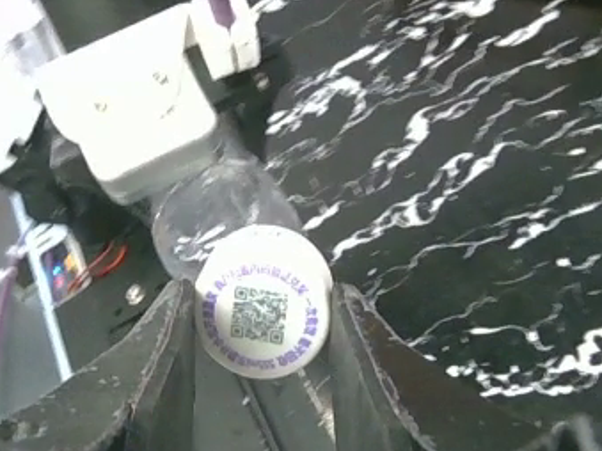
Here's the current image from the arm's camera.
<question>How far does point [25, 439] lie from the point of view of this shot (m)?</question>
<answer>0.069 meters</answer>
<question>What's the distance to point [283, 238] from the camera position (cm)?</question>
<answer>14.3 centimeters</answer>
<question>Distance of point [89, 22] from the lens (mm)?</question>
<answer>261 millimeters</answer>
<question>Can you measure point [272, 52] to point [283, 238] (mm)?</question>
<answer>146 millimeters</answer>
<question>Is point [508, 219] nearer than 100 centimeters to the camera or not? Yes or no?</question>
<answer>yes</answer>
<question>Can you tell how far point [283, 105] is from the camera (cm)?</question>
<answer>61.8 centimeters</answer>
